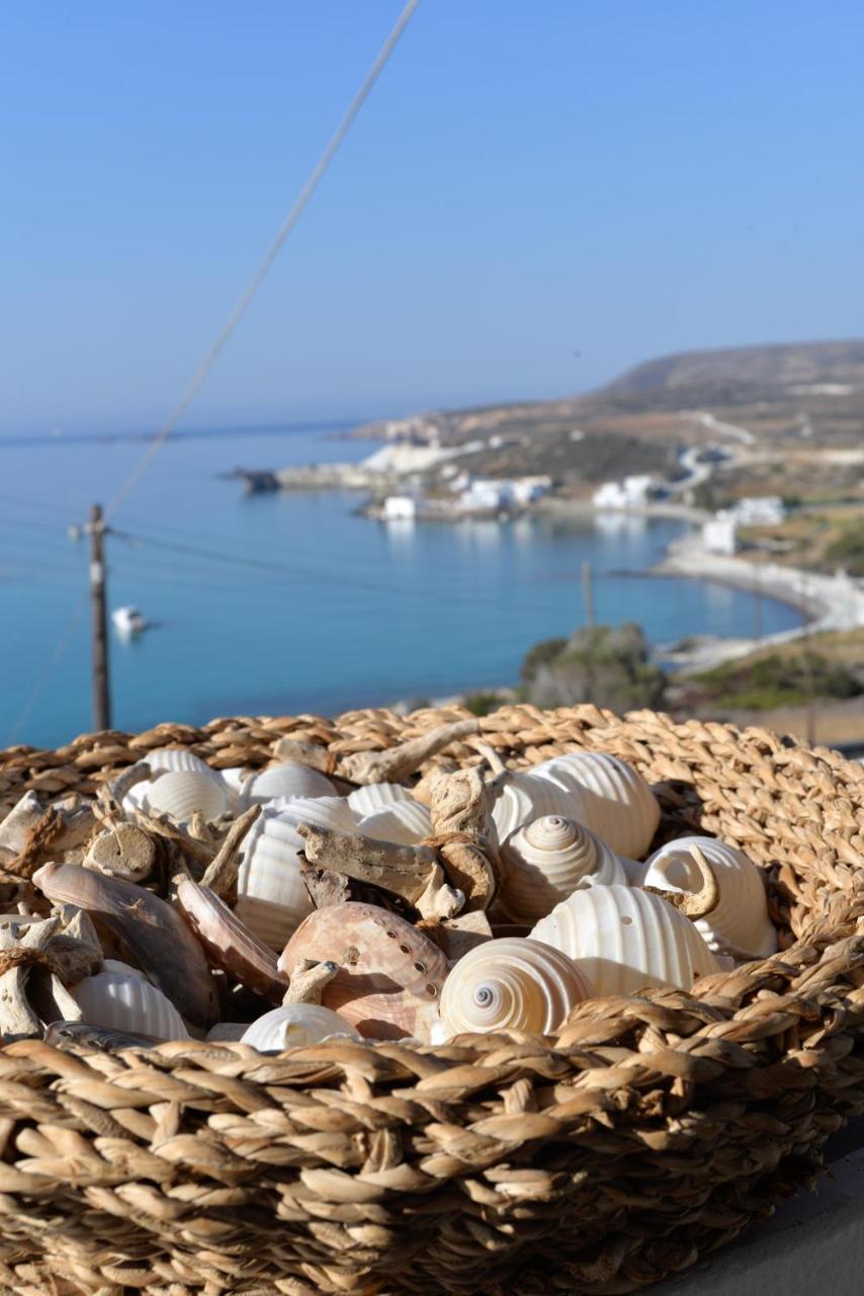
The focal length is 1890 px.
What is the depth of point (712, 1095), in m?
0.742
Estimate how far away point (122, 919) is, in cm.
93.7
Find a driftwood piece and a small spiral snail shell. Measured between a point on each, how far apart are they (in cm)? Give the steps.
Driftwood piece: at (384, 867), depth ≈ 98.5 cm
Small spiral snail shell: at (512, 988), depth ≈ 83.3 cm
Gap in the image plane ≈ 6.9 cm
Depth gap = 98.5 - 83.3 = 15.2 cm
Straight-line distance = sqrt(gap in the image plane^2 + depth gap^2) = sqrt(6.9^2 + 15.2^2) = 16.7 cm
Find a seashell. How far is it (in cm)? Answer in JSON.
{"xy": [627, 940], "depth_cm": 90.2}
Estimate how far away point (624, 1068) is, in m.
0.719
